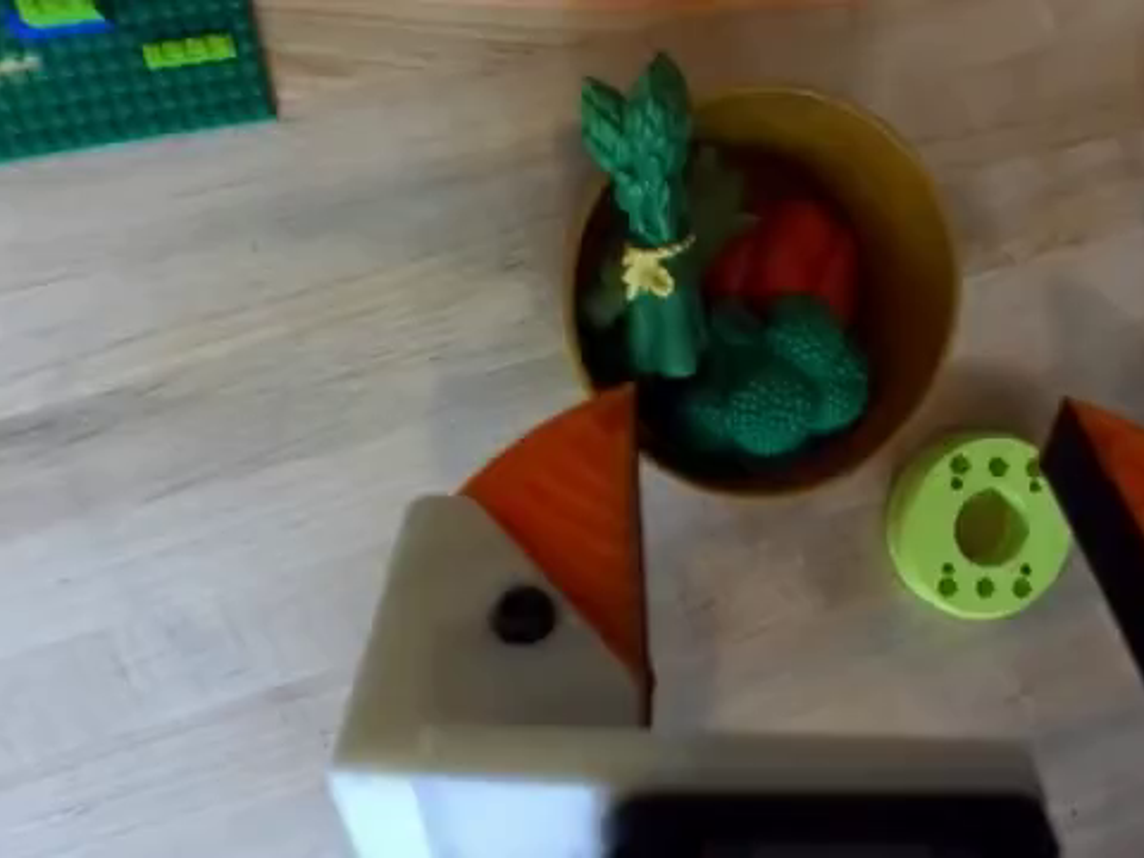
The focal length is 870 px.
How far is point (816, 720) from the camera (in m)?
0.407
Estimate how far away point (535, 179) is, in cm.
37.9
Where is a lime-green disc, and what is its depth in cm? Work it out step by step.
Position in the image: (980, 537)
Opposite edges: (940, 445), (1008, 613)
Size in the image = √((1008 − 940)² + (613 − 445)²) = 181 px
True size ≈ 8.5 cm
Distance = focal length × true size / size in the image = 870 × 8.5 / 181 = 40.9 cm
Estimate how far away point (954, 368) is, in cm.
41.7
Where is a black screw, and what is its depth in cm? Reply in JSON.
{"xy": [525, 616], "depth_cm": 11.9}
